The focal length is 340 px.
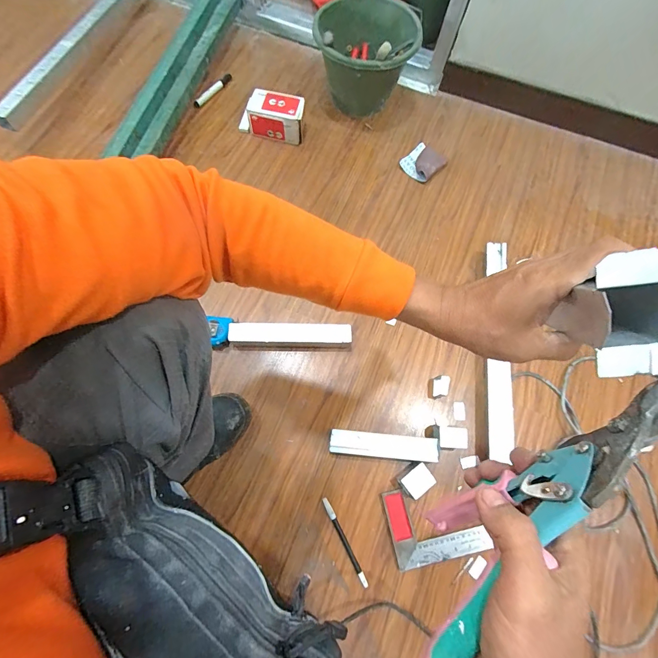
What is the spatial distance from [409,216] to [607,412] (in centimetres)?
57.7

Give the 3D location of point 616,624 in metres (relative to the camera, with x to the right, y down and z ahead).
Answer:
(0.470, 0.483, 0.550)

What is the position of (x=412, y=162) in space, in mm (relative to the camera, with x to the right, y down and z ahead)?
(213, -420, 855)

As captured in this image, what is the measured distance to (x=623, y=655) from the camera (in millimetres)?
537

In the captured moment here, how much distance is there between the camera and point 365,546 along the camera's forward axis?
0.574 meters

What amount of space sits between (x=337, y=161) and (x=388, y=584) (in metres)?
0.905

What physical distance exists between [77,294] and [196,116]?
2.929ft

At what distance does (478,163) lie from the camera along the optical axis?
0.828 meters

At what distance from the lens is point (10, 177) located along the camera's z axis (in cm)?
17.2

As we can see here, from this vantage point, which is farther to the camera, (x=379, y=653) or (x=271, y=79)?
(x=271, y=79)

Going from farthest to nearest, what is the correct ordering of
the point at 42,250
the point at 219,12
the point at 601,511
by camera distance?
the point at 219,12
the point at 601,511
the point at 42,250

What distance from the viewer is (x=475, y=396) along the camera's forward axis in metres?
0.673

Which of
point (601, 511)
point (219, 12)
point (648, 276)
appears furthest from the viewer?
point (219, 12)

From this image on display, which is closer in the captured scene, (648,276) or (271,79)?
(648,276)

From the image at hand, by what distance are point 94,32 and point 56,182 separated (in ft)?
3.534

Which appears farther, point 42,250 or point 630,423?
point 630,423

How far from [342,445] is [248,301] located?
35.7 cm

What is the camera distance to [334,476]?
0.609 meters

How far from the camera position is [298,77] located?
959mm

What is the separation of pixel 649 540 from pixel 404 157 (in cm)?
91.6

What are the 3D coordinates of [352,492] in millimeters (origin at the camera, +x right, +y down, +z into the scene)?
(42, 293, 602)

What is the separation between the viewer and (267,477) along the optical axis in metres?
0.595

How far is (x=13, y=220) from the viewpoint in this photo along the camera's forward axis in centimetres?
16.3
